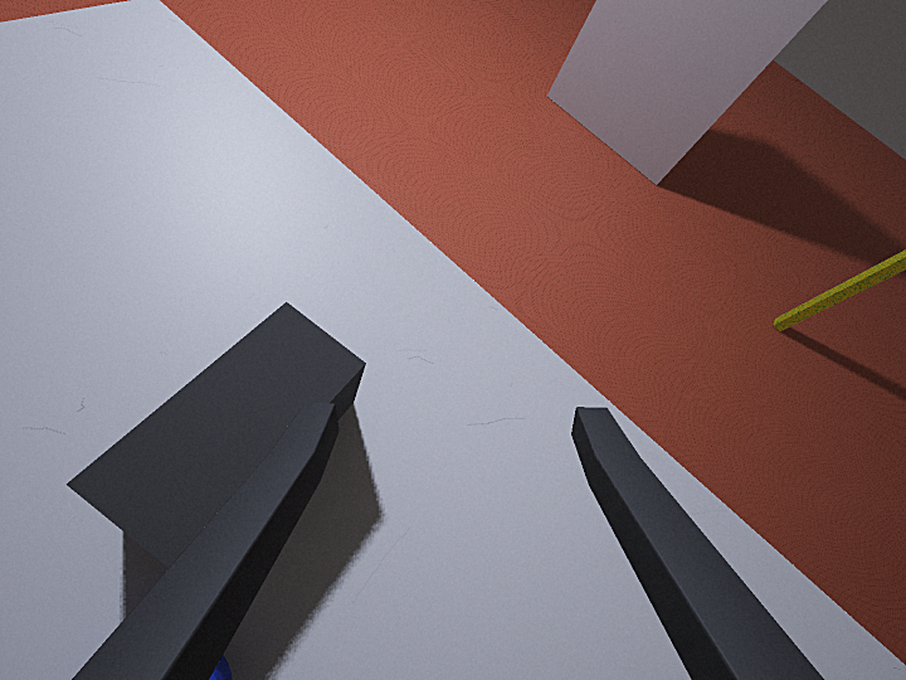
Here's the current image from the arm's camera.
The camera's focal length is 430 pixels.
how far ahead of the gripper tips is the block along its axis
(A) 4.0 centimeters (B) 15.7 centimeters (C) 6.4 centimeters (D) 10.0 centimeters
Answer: A
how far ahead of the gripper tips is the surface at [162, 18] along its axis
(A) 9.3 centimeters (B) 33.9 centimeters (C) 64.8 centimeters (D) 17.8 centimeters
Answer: B
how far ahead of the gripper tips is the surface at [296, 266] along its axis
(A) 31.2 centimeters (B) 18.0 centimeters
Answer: B
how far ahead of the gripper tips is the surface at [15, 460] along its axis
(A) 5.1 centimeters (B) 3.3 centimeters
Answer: A
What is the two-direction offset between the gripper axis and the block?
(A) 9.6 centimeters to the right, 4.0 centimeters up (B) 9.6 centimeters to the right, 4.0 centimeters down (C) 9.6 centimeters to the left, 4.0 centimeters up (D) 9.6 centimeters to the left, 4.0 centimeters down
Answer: D
